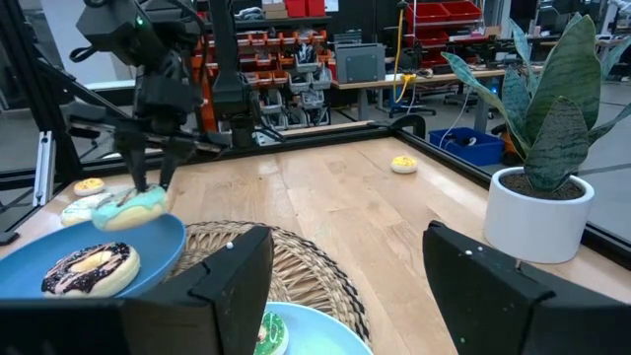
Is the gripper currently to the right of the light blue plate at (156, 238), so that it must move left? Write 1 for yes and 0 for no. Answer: 1
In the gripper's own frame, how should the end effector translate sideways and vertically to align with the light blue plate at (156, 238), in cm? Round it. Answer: The sideways and vertical offset from the gripper's axis to the light blue plate at (156, 238) is 21cm to the left and 15cm down.
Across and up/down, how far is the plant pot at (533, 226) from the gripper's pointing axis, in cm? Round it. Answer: In the gripper's frame, pointing the fingers straight at the plant pot at (533, 226) calls for a shift of 21cm to the right and 10cm down.
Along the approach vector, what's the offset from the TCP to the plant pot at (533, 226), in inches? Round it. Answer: Moving straight along its axis, the tool tip reaches the level of the plant pot at (533, 226) after 8in.
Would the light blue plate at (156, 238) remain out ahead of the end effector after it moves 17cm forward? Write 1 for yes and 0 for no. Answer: 1
